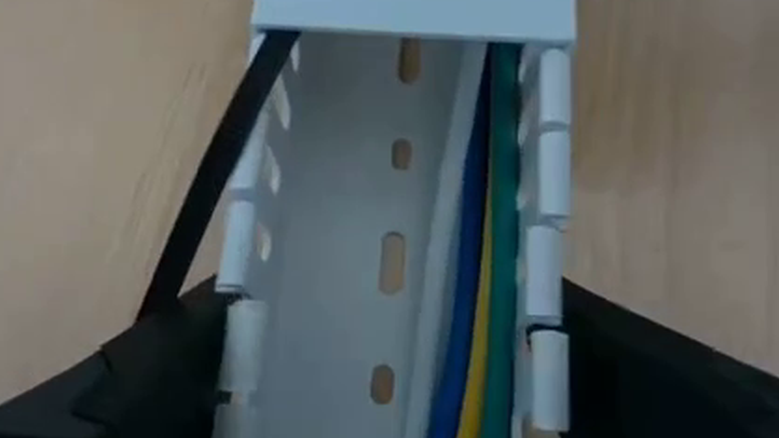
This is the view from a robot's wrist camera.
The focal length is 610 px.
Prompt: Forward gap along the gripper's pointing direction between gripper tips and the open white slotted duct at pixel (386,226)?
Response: 0.023 metres

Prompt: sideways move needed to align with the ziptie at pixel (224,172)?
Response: left by 0.027 metres

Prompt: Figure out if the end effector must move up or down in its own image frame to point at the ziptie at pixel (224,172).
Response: up

